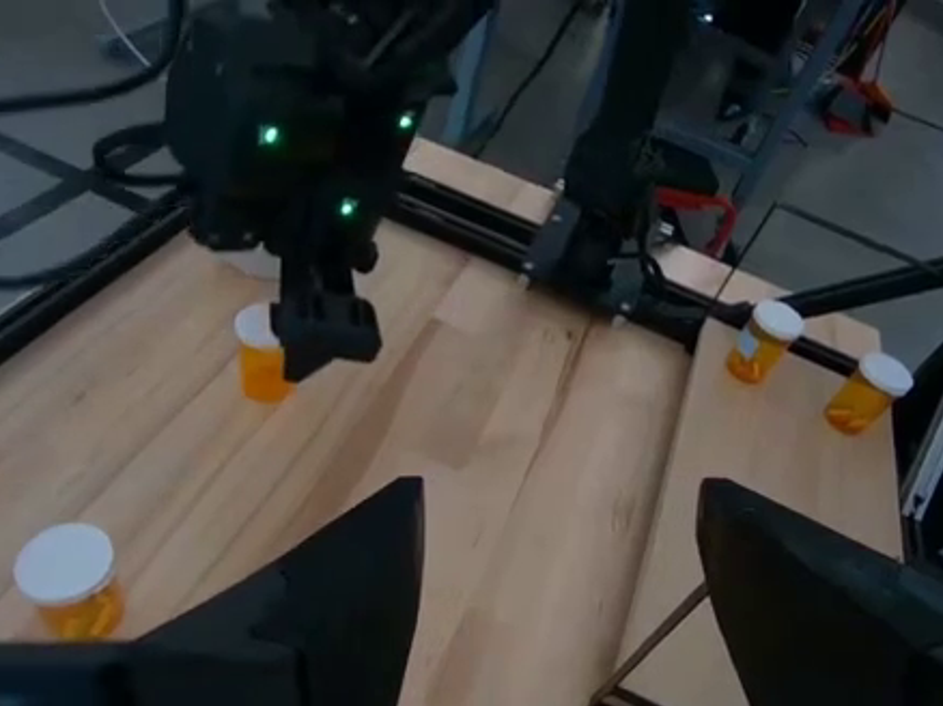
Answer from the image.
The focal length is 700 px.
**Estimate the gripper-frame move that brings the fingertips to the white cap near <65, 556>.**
Left: 24.5 centimeters, down: 15.1 centimeters, forward: 21.7 centimeters.

